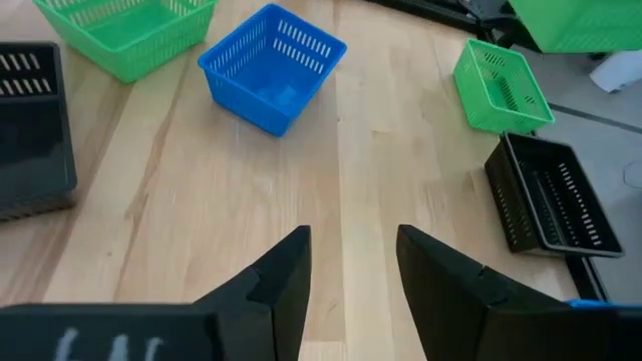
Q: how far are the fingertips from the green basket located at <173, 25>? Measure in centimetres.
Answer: That's about 34 cm.
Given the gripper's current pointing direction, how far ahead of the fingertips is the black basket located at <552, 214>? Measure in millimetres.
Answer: Looks like 288 mm.
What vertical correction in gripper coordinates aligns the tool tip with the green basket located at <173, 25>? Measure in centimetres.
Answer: It's 9 cm up.
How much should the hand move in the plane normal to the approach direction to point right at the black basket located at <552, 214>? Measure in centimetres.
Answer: It's 29 cm right and 13 cm down.
